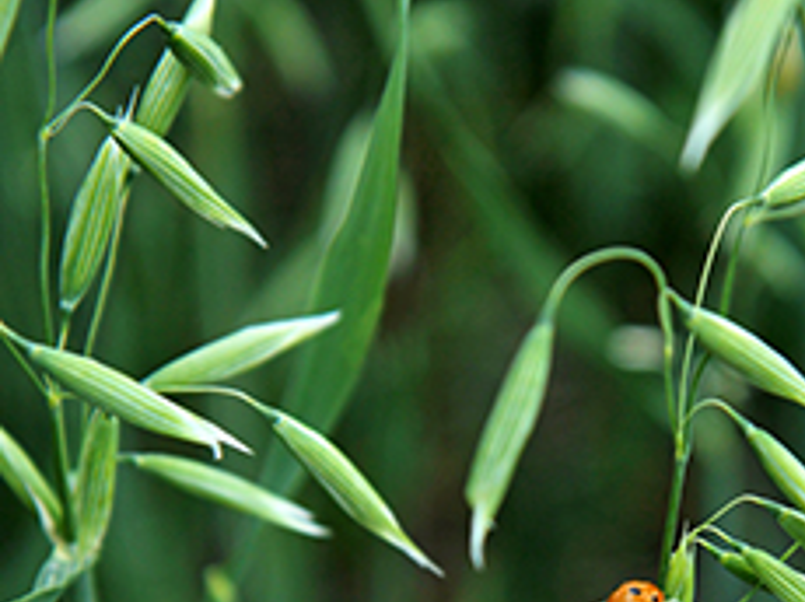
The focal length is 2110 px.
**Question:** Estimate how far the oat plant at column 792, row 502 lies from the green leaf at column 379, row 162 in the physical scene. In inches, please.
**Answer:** approximately 2.2in

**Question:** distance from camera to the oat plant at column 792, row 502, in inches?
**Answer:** approximately 8.7in

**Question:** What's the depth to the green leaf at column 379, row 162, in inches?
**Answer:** approximately 8.7in

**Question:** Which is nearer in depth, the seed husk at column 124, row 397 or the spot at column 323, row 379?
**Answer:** the seed husk at column 124, row 397

